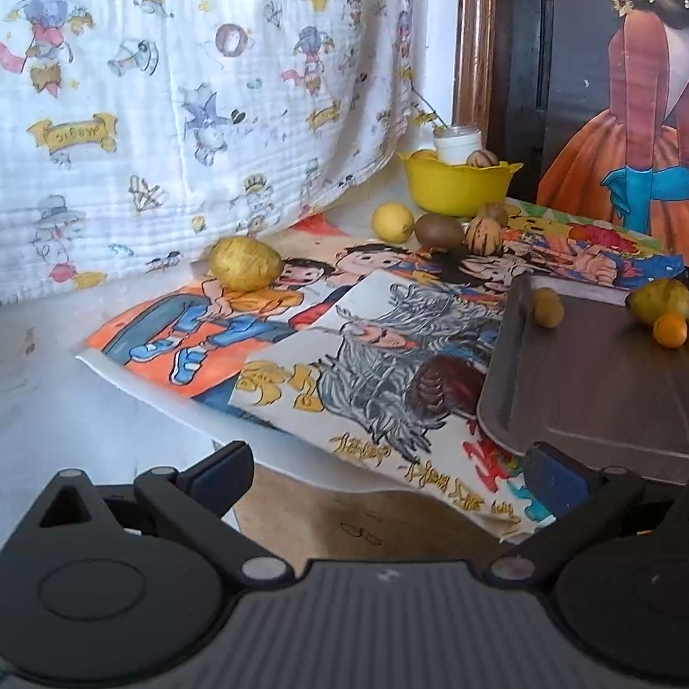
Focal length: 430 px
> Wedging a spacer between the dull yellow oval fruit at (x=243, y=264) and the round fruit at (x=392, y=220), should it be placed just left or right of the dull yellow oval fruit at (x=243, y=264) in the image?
right
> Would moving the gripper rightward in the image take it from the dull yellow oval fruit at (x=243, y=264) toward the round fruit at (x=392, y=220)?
yes
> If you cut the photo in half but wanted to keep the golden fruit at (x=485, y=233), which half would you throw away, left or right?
left
